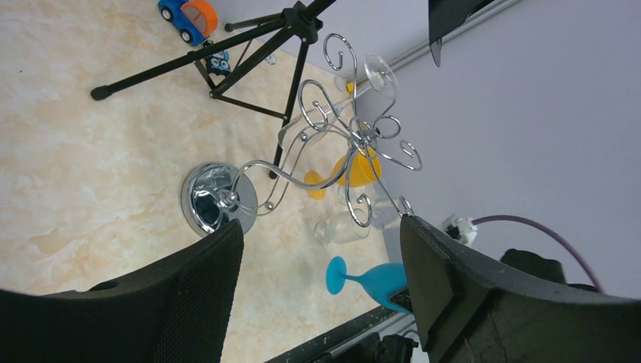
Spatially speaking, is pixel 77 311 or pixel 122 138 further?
pixel 122 138

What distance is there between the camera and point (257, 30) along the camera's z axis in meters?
0.469

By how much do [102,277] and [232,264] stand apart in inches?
16.07

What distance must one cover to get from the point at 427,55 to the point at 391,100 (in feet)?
0.558

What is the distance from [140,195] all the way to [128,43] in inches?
10.51

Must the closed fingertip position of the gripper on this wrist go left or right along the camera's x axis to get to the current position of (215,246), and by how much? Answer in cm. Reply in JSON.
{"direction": "left", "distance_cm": 3.7}

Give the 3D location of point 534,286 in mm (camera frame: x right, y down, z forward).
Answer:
(46, 23, 71)

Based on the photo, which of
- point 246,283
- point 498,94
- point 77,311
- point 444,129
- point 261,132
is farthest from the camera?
point 444,129

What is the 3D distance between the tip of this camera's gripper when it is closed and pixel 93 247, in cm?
42.3

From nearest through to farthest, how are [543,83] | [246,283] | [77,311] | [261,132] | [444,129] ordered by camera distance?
[77,311], [246,283], [261,132], [543,83], [444,129]

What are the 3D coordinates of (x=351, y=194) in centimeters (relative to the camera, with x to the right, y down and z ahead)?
(7.1, 3.6, 90.2)

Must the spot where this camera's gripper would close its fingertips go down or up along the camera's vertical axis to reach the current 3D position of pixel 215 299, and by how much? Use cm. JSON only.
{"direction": "down", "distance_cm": 2.0}

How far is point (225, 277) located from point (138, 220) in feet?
1.433

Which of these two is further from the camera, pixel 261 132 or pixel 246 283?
pixel 261 132

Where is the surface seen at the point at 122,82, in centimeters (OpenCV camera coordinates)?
(-30.0, -14.5, 47.6)

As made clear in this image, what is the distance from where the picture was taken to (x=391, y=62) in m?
1.024

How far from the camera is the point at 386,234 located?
3.264ft

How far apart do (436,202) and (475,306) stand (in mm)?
921

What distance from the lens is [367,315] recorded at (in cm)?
82.2

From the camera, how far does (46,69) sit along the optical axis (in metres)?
0.448

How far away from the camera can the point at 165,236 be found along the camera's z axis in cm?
50.6

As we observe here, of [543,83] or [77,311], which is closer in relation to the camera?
[77,311]

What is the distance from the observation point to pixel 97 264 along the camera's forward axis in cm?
42.8

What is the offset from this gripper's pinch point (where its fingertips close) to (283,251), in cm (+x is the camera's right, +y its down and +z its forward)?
(-8.7, 12.5, 52.6)

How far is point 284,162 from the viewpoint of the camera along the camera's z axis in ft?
2.374

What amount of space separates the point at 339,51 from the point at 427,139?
14.29 inches

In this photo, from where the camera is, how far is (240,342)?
0.547 metres
